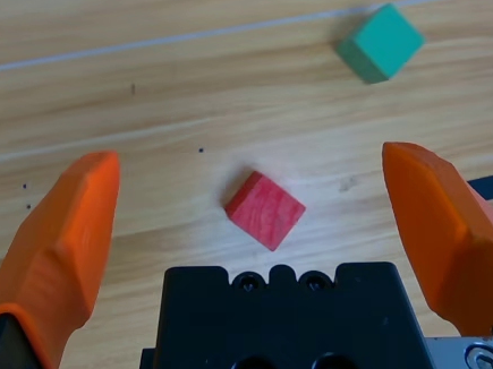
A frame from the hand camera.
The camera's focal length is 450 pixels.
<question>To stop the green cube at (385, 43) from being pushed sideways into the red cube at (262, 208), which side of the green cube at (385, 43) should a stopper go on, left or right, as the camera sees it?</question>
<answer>left</answer>
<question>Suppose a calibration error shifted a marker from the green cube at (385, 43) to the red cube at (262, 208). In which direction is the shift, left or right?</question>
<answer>left</answer>
